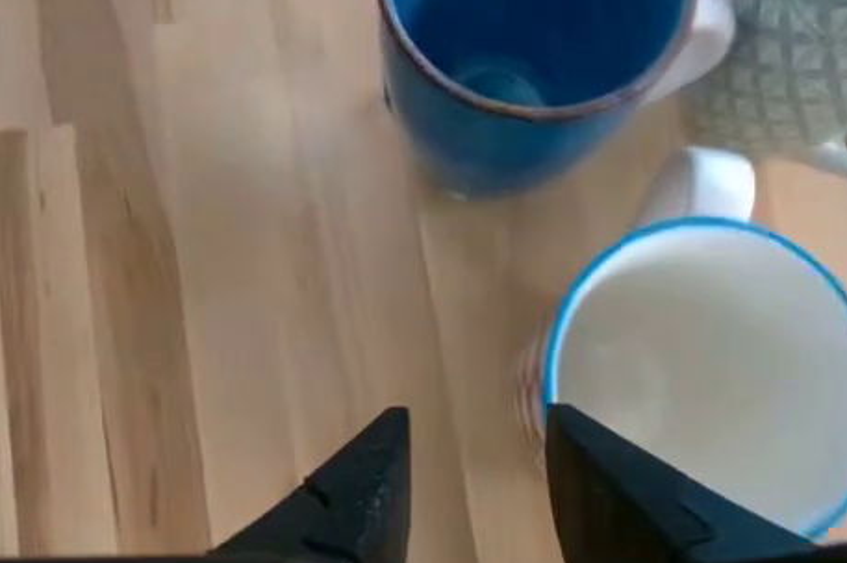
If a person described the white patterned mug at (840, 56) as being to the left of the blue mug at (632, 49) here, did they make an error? Yes
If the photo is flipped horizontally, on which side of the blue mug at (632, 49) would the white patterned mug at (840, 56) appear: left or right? Left
